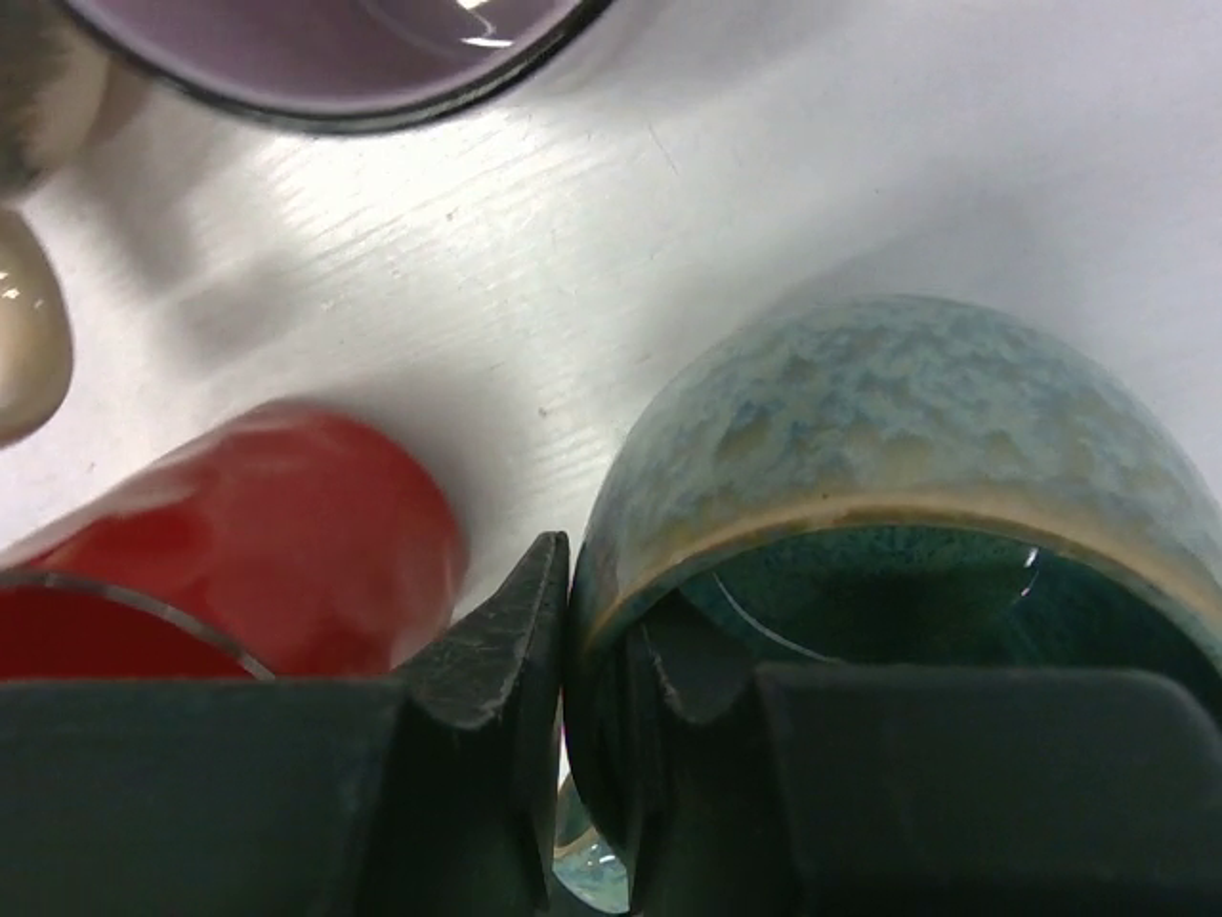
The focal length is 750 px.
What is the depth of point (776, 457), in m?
0.088
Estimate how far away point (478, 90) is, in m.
0.077
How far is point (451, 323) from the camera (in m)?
0.180
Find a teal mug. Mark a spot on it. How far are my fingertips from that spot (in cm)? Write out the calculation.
Where the fingertips would meet: at (592, 550), depth ≈ 14.9 cm
Teal mug: at (898, 478), depth ≈ 8.0 cm
Ahead = object depth − fingertip depth = 8.0 − 14.9 = -6.9 cm
Right of the fingertips ≈ 3.4 cm
Down from the fingertips ≈ -1.6 cm
Total distance = √(ahead² + right² + down²) = √((-6.9)² + 3.4² + (-1.6)²) = 7.9 cm
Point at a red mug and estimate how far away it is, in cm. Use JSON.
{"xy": [287, 545], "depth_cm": 14.0}
